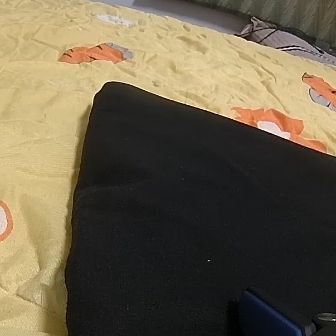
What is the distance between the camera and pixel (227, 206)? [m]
0.192
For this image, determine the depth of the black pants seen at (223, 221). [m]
0.180
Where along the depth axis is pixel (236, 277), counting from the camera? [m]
0.154
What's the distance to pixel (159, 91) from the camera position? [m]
0.370
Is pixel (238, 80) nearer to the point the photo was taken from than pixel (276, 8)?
yes
